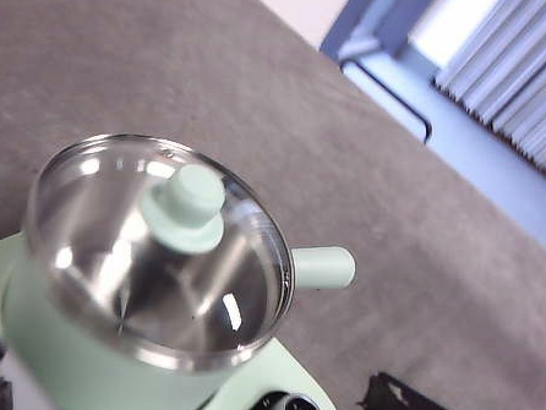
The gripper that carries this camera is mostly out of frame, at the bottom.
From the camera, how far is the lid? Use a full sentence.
From the look of it, the lid is 30 cm from the camera.

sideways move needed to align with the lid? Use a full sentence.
Lining my fingers up with the lid takes a sideways move of 2 cm left.

